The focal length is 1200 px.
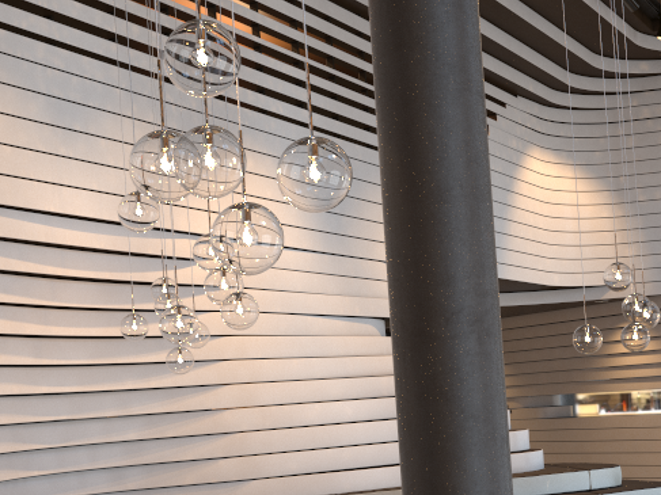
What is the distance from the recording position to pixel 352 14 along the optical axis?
11313mm

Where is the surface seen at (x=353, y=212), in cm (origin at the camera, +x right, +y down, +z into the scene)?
(21, -31, 1077)

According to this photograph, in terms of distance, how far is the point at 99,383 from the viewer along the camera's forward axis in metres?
8.26

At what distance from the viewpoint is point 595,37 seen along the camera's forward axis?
1455cm

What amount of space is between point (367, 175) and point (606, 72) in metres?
5.69

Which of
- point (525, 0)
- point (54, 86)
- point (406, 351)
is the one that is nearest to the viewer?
point (406, 351)

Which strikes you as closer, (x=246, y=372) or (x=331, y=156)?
(x=331, y=156)

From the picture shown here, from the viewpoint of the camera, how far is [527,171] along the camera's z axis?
1488 cm

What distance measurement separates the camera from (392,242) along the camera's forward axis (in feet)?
13.1

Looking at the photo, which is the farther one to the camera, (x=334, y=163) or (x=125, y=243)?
(x=125, y=243)

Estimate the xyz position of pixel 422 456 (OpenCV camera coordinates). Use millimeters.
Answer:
(299, 680, 3845)

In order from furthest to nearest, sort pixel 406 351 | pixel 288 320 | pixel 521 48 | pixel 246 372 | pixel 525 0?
pixel 521 48 → pixel 525 0 → pixel 288 320 → pixel 246 372 → pixel 406 351

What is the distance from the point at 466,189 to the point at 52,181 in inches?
162

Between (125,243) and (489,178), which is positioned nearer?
(489,178)

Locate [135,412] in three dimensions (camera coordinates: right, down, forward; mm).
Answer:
(-1377, 1174, 8513)

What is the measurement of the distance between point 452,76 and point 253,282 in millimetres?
5416

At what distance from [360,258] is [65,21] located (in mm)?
3874

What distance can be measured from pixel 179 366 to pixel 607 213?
384 inches

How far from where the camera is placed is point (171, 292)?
732cm

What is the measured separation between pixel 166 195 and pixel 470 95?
149 centimetres

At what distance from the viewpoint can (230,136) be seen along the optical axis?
278 centimetres

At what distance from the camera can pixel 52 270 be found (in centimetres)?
755

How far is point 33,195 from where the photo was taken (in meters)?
7.30
